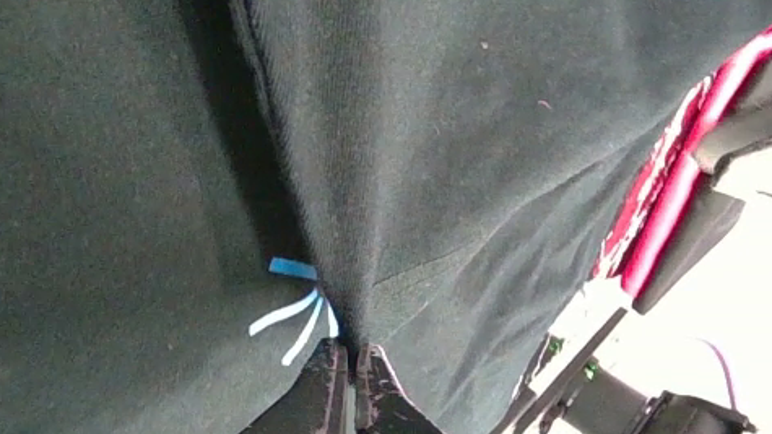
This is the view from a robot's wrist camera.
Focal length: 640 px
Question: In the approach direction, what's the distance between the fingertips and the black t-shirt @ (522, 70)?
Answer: roughly 6.9 centimetres

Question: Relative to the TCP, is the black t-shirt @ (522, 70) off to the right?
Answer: yes

